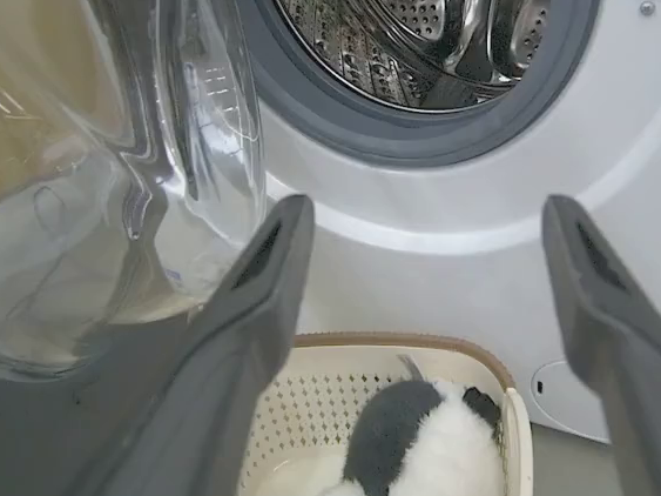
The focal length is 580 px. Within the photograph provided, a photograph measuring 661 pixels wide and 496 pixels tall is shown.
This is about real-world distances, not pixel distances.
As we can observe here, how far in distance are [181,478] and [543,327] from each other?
18.91 inches

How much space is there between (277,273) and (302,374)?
52.1 centimetres

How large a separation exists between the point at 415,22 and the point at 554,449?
582 mm

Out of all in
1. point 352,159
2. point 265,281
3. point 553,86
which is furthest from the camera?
point 352,159

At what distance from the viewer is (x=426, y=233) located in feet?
1.720

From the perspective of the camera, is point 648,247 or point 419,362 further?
point 419,362

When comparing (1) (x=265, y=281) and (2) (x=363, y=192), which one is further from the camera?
(2) (x=363, y=192)

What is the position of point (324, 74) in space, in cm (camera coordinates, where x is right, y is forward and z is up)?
(-0.6, 57.2, 17.3)

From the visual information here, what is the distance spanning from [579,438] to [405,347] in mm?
223

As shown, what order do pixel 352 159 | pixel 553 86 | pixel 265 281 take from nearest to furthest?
pixel 265 281
pixel 553 86
pixel 352 159

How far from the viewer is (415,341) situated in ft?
1.817

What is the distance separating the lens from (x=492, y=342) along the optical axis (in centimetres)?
54.9

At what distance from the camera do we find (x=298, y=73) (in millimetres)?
549

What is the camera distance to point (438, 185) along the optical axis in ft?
1.606

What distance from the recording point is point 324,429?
2.093ft

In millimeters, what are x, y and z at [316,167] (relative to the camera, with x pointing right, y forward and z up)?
(-12, 552, 77)

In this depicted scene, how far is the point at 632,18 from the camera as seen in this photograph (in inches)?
12.96

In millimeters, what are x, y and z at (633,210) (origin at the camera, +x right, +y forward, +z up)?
(217, 390, 25)

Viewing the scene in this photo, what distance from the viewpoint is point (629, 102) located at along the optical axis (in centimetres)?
36.1

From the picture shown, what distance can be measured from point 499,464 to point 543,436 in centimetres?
15.3

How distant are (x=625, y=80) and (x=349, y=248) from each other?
29.9 centimetres

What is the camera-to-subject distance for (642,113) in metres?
0.361
